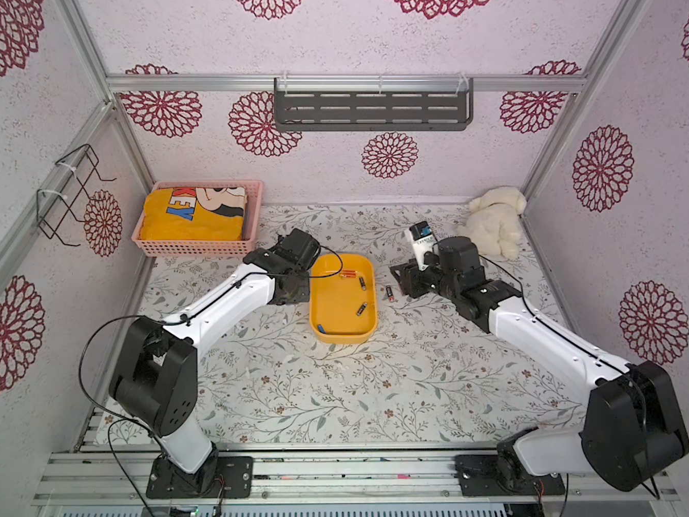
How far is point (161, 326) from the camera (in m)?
0.477
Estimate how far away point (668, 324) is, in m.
0.758
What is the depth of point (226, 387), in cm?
87.1
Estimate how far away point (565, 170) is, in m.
1.083
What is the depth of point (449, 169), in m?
1.188
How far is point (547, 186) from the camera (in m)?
1.167
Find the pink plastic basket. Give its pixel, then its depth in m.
(177, 217), 1.089 m
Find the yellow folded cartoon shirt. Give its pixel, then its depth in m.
(217, 213), 1.126 m
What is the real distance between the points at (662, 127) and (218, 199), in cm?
108.2
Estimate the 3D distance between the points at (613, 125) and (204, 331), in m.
1.011
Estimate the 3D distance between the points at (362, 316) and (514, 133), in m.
0.681
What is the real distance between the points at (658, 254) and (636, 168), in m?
0.197
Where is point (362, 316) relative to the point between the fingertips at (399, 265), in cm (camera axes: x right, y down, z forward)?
-7.2, 13.8, 12.3
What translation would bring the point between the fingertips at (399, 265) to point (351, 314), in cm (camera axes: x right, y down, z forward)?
-10.0, 13.4, 12.6
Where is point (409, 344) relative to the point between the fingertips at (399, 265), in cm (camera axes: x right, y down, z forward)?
4.2, 19.9, 7.8
